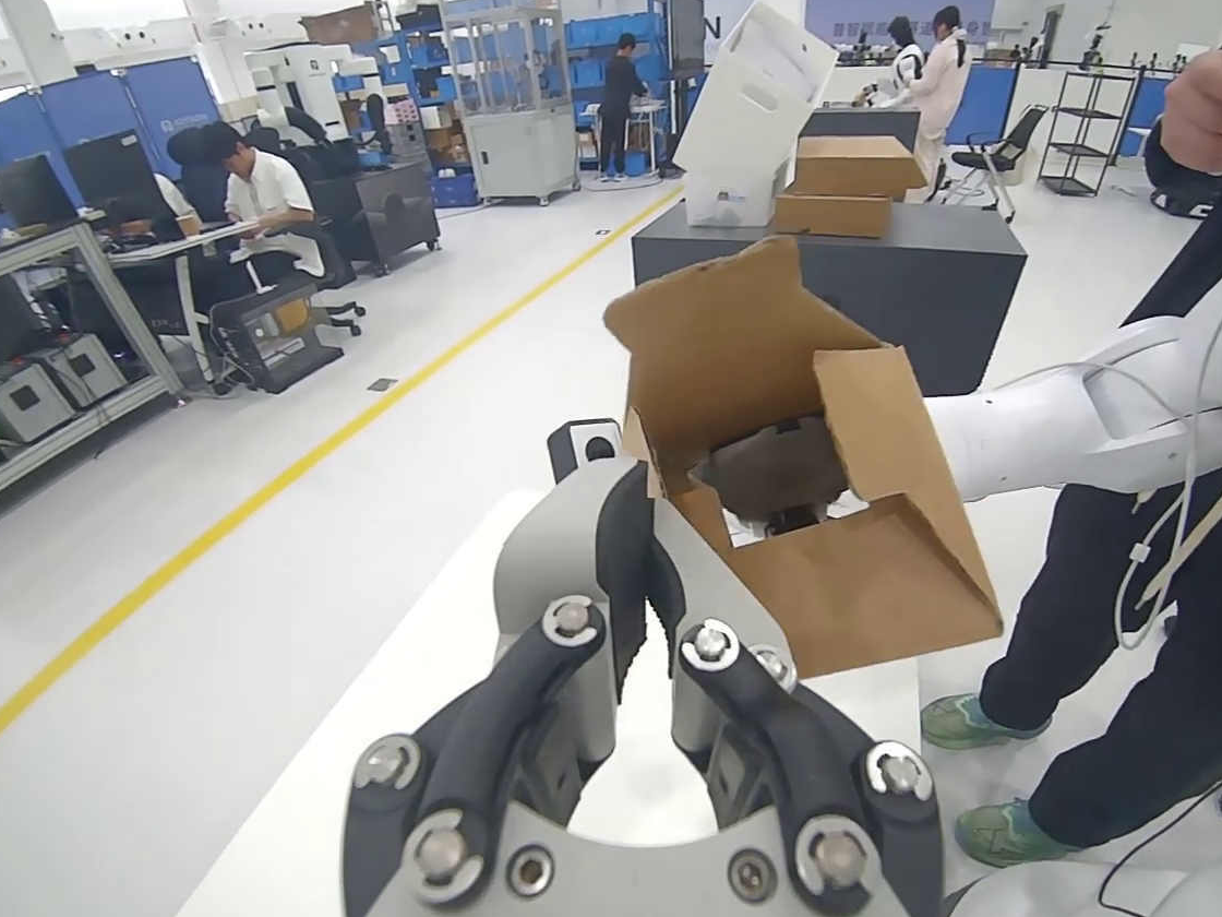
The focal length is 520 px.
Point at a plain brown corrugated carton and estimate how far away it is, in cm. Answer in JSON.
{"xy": [835, 584], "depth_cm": 13.5}
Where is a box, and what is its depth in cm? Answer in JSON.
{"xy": [835, 215], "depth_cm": 98.3}
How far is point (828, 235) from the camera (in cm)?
101.3
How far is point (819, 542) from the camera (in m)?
0.14
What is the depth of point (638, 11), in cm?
558.9
